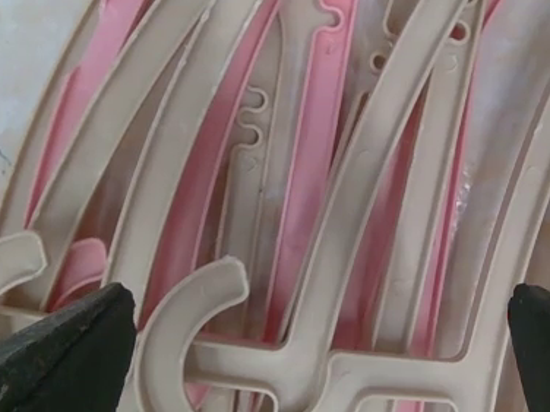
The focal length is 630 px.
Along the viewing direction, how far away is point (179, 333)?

Maybe 8.5 in.

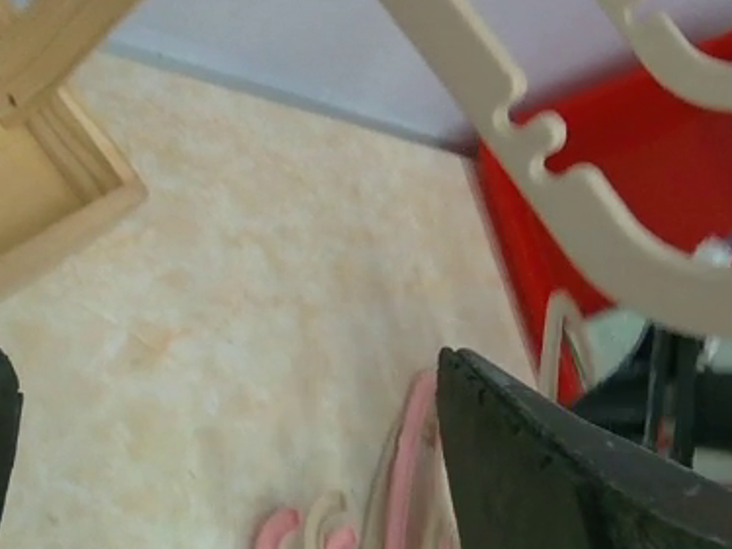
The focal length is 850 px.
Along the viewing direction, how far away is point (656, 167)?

Maybe 38.3 in.

